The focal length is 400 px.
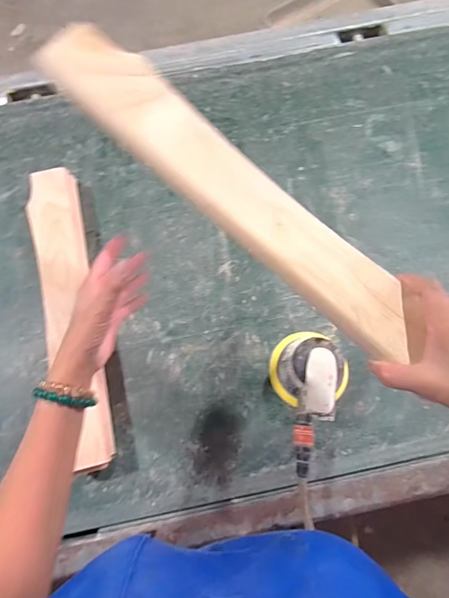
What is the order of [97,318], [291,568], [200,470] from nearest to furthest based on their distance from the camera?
1. [291,568]
2. [97,318]
3. [200,470]

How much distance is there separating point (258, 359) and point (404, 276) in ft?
1.01

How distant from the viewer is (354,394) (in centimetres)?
60.7

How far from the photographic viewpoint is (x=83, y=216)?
711 millimetres

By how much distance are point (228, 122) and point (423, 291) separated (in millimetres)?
561

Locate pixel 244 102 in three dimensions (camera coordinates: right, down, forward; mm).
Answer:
(40, -389, 783)

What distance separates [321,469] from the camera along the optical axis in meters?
0.57

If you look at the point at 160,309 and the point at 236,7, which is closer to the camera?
the point at 160,309

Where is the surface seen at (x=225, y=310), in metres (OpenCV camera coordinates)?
(0.001, 0.019, 0.656)

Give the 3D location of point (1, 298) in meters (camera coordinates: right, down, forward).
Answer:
(-0.373, 0.000, 0.663)

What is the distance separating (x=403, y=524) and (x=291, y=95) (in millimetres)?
1179

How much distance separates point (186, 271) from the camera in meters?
0.68

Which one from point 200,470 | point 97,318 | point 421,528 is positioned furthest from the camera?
point 421,528

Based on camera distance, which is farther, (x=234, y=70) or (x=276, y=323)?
(x=234, y=70)

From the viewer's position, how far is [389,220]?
2.287 feet

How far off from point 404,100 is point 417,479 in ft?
2.23

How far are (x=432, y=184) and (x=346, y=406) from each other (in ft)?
1.41

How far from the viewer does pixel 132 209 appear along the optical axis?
0.71 m

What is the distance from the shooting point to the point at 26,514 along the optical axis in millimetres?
341

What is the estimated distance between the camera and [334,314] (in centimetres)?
36.4

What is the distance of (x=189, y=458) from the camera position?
0.58 meters

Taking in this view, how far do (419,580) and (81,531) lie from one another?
3.393 feet
